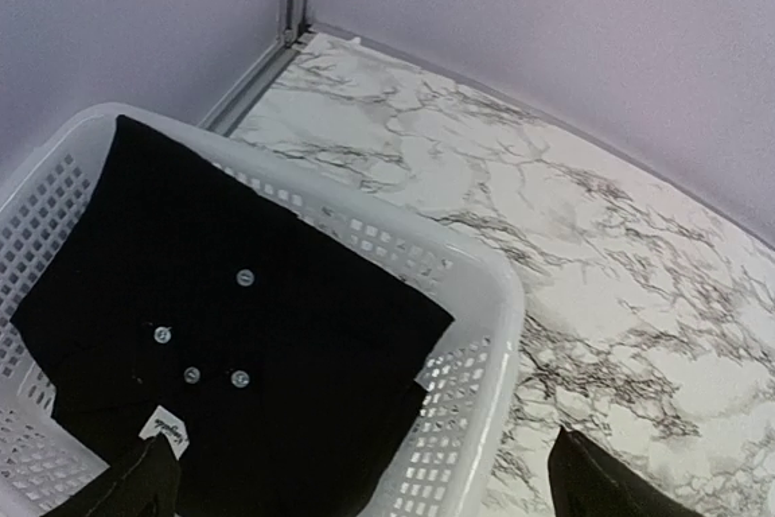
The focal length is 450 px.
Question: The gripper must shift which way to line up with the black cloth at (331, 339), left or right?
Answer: left

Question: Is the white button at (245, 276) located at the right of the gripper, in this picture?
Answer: no

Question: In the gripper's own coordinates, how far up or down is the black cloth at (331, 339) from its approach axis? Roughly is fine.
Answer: down: 10 cm

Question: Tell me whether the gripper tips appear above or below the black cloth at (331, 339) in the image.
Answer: below

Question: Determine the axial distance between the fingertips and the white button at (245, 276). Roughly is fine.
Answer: 20 cm

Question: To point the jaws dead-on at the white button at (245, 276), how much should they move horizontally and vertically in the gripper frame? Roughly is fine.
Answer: left: 8 cm and down: 7 cm

